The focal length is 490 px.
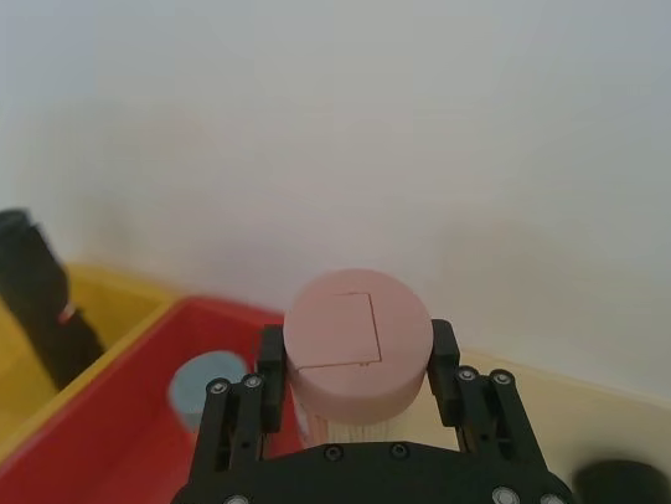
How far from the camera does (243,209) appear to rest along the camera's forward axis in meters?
0.35

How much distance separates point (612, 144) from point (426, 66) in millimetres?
93

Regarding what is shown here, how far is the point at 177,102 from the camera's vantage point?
0.33m

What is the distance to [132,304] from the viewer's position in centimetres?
43.3

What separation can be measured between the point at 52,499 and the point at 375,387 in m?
0.29

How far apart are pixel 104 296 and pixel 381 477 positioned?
0.41 m

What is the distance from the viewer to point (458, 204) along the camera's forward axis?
0.885 ft

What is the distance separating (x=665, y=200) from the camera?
22.0 cm

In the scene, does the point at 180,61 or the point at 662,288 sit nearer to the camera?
the point at 662,288

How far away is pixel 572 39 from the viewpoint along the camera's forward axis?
0.20 m

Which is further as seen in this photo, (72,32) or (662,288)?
(72,32)

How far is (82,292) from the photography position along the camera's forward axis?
46.1 cm

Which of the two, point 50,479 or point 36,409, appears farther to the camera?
point 36,409

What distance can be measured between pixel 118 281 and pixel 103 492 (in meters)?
0.17

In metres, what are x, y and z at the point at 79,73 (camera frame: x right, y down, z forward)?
(-0.189, -0.131, 0.353)

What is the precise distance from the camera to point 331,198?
308 mm

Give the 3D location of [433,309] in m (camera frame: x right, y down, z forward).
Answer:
(0.064, 0.037, 0.320)
